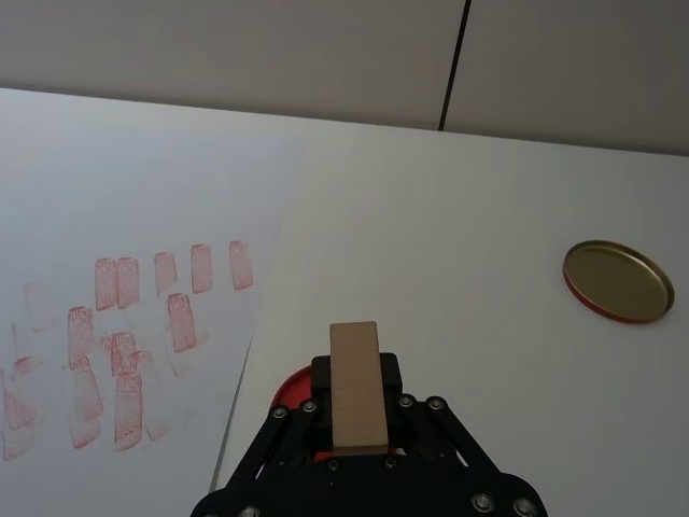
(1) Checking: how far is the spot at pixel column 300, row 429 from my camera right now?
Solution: 0.144 m or so.
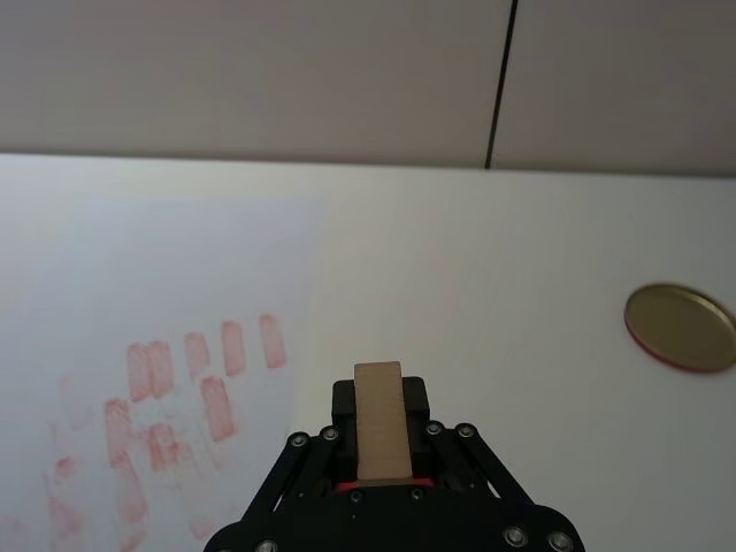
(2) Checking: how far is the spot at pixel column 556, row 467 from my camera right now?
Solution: 0.241 m or so.
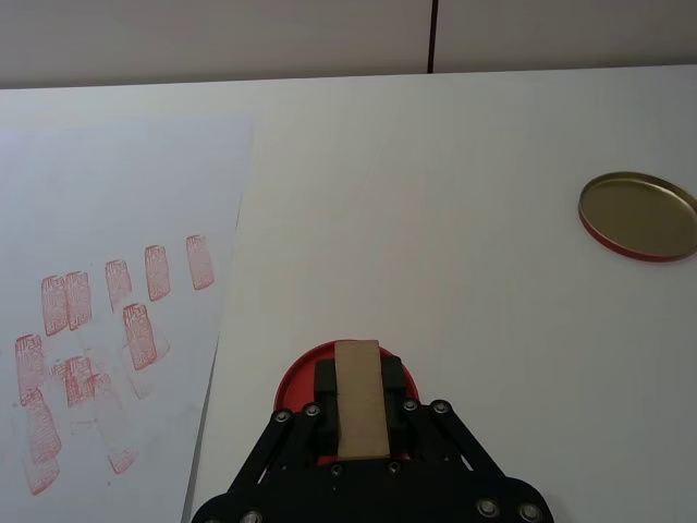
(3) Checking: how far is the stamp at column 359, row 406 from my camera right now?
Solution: 0.157 m or so.
